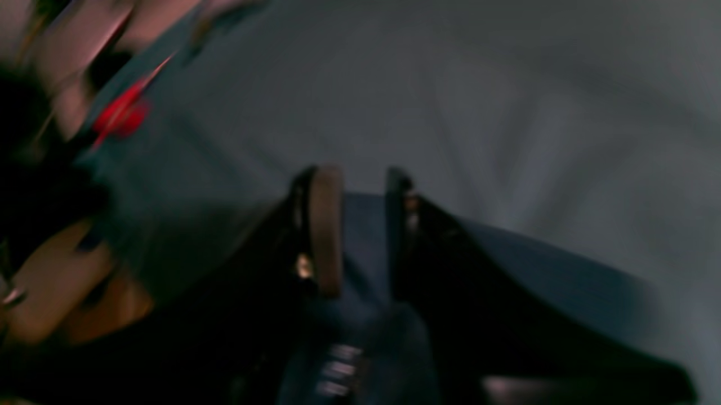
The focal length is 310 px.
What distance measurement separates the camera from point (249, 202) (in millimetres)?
318

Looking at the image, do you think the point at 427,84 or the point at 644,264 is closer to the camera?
the point at 644,264

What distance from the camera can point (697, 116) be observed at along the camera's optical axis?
21.4 centimetres

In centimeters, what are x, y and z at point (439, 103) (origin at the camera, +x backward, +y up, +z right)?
(-28.8, 9.3, 7.3)

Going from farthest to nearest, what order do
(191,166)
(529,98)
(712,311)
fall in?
1. (191,166)
2. (529,98)
3. (712,311)

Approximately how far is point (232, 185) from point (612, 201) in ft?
1.107

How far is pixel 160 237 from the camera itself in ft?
1.101

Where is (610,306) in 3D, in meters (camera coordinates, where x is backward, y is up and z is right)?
(-0.191, -0.065, 0.155)

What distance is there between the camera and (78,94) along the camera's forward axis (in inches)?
18.88

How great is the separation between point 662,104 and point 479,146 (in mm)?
130

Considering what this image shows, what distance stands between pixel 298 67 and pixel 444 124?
0.205m

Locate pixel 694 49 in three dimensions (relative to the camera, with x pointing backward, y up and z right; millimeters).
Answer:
(-231, 118, 255)

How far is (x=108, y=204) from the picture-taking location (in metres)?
0.383

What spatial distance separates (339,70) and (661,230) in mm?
316

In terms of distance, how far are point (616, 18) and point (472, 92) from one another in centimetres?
13.2

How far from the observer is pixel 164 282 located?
0.309 m

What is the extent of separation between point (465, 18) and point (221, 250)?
34.2 cm

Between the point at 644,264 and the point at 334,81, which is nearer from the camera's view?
the point at 644,264

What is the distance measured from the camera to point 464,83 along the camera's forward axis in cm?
28.8

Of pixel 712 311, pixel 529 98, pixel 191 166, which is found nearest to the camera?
pixel 712 311

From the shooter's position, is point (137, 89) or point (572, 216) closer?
point (572, 216)

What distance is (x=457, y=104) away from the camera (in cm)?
28.2

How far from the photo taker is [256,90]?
0.386 meters
